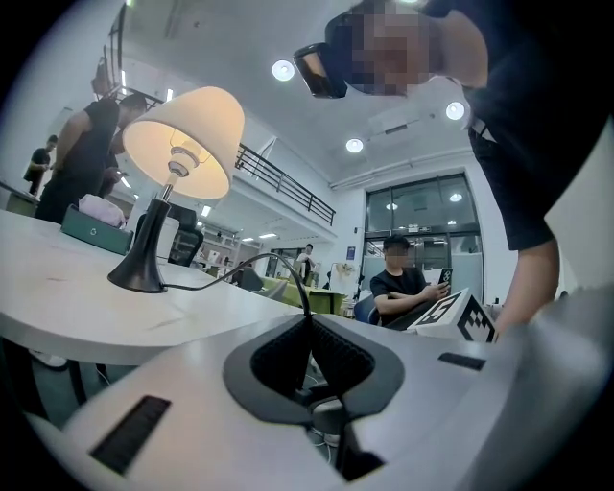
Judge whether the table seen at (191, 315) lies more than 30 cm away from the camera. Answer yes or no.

No.

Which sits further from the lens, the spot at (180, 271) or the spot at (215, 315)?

The spot at (180, 271).

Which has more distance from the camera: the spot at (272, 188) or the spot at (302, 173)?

The spot at (302, 173).

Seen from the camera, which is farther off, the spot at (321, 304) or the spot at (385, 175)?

The spot at (385, 175).

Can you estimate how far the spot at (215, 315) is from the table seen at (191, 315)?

About 3 cm.

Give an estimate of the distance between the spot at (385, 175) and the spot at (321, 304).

About 486 cm.

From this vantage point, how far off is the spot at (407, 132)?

About 310 cm.

